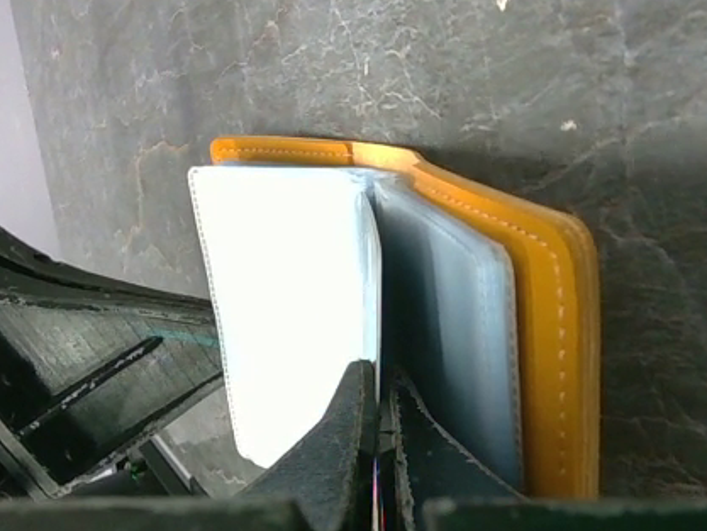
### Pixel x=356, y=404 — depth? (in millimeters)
roughly 117 millimeters

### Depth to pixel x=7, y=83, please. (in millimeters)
roughly 577 millimeters

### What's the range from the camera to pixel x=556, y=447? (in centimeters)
roughly 10.6 centimeters

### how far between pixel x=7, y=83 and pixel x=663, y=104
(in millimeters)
roughly 599 millimeters

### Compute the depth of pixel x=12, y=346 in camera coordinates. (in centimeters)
roughly 20.5 centimeters

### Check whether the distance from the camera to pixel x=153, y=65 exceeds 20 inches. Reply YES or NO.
NO

